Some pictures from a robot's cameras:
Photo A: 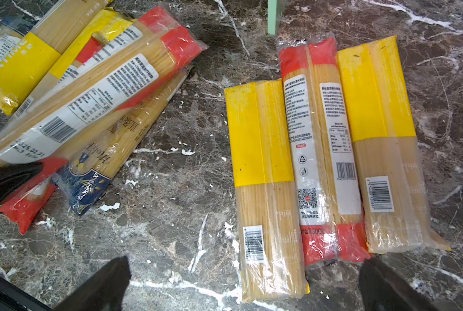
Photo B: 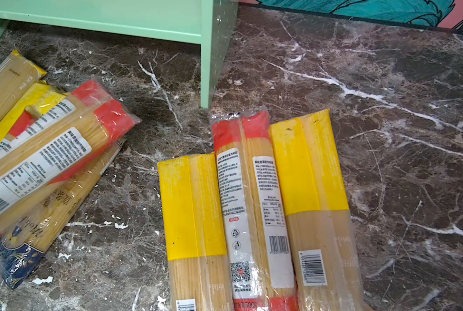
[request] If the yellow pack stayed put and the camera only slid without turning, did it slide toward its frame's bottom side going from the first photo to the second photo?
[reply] no
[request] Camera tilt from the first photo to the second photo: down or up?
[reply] up
